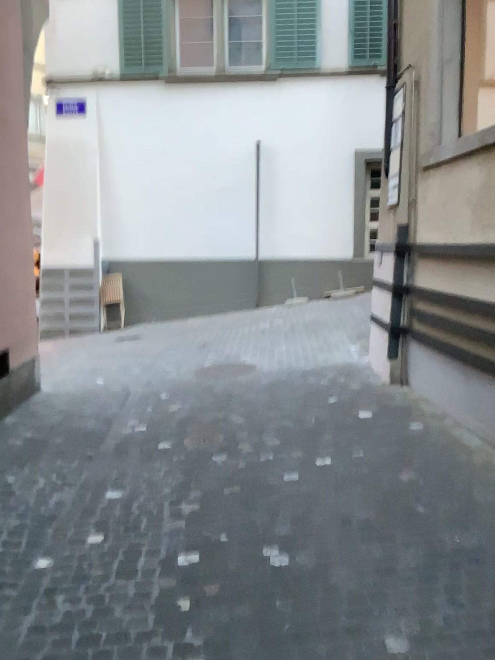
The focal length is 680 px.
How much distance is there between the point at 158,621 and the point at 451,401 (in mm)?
2955

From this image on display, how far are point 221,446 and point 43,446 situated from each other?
1.31m

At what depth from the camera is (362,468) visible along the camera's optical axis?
4.28 meters

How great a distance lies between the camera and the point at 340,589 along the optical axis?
2840mm

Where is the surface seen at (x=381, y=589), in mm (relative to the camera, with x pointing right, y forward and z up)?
(552, 2820, -1068)

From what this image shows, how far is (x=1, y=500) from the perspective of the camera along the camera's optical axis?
4.00 m

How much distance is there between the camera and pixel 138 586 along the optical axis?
2.99 meters

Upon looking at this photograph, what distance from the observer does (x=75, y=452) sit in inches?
191

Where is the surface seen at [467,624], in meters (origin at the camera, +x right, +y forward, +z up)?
(0.82, 2.54, -1.09)

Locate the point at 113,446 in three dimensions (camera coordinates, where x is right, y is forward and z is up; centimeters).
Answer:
(-97, 499, -84)

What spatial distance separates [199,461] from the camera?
4.61 metres

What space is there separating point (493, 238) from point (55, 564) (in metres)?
3.04

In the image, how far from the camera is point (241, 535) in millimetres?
3440

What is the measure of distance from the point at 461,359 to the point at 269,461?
150cm

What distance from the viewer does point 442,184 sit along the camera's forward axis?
4944 millimetres

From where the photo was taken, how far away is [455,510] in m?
3.54
